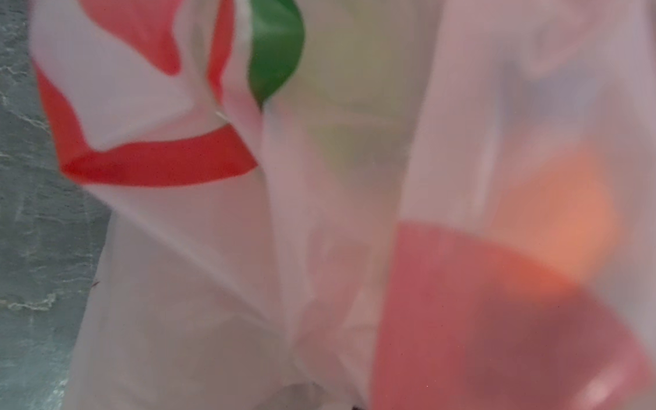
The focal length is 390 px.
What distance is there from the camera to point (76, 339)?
15.2 cm

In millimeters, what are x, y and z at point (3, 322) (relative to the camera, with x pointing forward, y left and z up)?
(148, 103, -35)

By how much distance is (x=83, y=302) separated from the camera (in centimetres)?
15.2

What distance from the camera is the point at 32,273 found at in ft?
0.49

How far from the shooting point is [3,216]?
147 millimetres

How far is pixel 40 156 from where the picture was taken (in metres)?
0.15

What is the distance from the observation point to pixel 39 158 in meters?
0.15

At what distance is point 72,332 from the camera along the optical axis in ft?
0.50

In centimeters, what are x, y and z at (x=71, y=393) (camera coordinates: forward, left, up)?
(15.3, 8.4, -5.9)

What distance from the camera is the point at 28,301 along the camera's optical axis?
149mm

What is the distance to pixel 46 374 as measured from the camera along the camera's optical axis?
15.1 cm
